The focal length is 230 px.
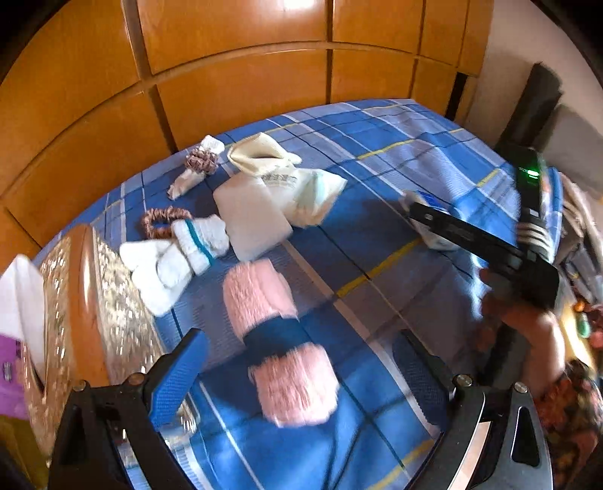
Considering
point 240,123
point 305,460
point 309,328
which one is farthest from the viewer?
point 240,123

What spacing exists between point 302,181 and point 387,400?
0.742 feet

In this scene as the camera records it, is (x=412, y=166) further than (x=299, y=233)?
Yes

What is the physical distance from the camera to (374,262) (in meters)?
0.223

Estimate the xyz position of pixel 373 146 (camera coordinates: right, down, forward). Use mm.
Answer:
(128, -201, 351)

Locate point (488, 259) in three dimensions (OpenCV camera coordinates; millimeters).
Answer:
(134, -1, 123)

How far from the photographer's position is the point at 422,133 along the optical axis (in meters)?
0.382

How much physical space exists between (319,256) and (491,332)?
0.603 feet

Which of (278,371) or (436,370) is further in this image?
(278,371)

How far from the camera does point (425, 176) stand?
11.71 inches

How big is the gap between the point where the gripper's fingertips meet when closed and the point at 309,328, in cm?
6.0

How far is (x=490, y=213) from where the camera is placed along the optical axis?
267 millimetres

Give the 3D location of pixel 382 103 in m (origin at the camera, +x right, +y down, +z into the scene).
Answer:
(0.226, -0.434, 0.493)

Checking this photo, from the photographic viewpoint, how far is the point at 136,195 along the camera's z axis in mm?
291

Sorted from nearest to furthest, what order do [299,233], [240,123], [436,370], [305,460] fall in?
[436,370] → [305,460] → [299,233] → [240,123]

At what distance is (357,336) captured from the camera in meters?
0.180

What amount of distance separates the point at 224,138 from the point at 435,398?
1.501 feet

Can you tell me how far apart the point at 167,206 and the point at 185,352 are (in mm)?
258

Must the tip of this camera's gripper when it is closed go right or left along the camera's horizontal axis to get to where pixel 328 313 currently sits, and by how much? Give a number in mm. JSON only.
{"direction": "right", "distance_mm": 25}

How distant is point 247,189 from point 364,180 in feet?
0.537

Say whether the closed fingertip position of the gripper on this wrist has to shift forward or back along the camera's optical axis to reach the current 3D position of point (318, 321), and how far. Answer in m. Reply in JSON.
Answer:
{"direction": "forward", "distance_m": 0.059}

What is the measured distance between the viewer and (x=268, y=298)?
0.544 feet

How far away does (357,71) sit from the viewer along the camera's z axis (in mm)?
442

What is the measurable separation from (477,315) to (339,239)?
0.561 feet

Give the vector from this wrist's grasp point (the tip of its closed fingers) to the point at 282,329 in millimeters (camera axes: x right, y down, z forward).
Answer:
(-12, 12, 24)

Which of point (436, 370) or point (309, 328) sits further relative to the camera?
point (309, 328)

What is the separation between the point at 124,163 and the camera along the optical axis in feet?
1.035
